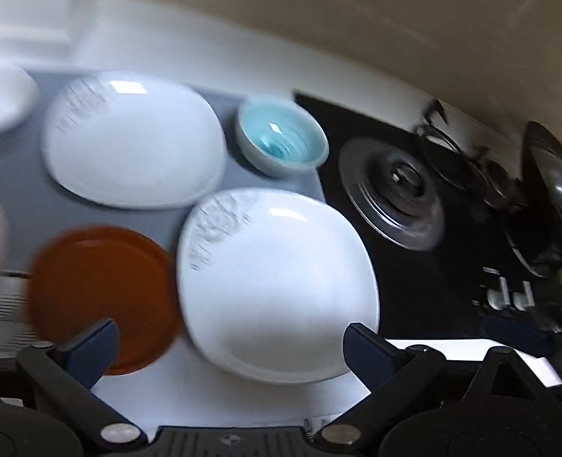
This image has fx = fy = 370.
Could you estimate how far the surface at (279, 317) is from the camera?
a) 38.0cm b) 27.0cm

a

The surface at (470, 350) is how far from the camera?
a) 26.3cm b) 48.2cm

b

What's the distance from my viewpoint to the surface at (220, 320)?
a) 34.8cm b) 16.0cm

a

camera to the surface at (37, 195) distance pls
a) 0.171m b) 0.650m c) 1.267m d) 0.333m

d

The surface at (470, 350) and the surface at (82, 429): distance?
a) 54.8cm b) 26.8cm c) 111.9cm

a

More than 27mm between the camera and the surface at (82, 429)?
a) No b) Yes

b

